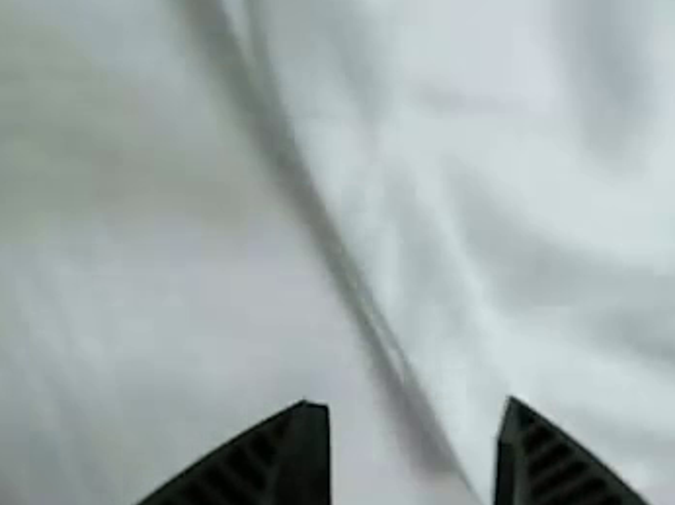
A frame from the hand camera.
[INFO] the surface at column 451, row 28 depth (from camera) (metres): 0.149
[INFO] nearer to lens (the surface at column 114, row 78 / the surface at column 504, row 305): surface at column 114, row 78
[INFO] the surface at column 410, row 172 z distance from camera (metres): 0.159
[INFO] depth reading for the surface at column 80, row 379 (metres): 0.177
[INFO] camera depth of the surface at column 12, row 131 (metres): 0.153
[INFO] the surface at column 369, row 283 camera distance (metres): 0.169
